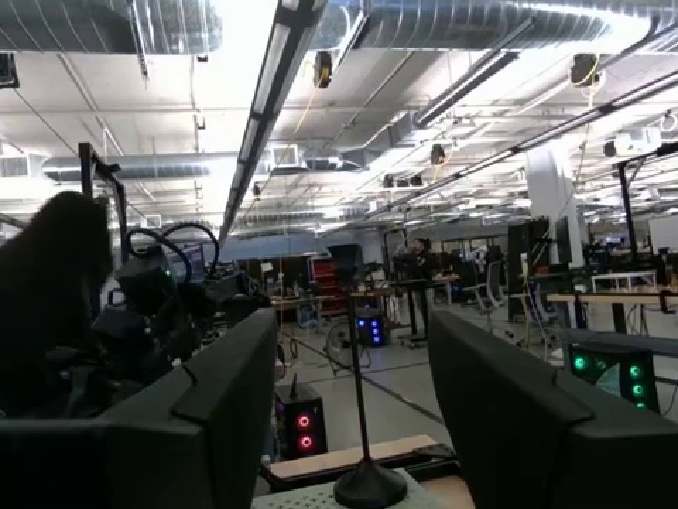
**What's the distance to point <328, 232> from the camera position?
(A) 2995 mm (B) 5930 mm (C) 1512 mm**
(B) 5930 mm

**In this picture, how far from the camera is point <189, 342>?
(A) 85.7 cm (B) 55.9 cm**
(B) 55.9 cm

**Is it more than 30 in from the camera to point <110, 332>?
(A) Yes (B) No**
(B) No

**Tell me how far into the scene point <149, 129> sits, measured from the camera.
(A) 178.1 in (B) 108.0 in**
(A) 178.1 in

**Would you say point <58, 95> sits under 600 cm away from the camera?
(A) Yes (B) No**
(A) Yes

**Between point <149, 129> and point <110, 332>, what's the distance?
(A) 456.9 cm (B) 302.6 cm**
(A) 456.9 cm

